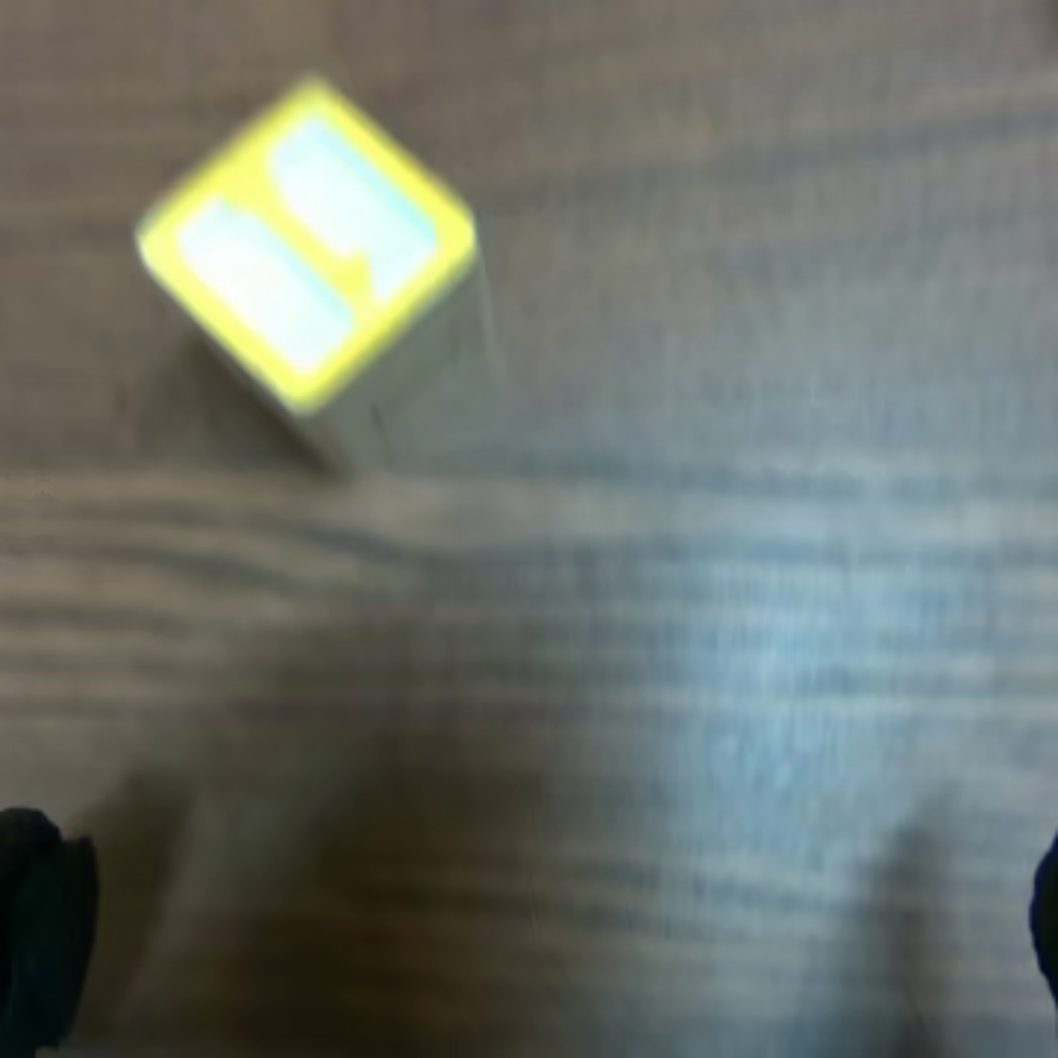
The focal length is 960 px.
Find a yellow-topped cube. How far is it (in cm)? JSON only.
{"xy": [310, 239], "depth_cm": 10.9}
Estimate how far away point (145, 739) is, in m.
0.128
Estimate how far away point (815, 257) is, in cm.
14.0
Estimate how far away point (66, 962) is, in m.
0.092
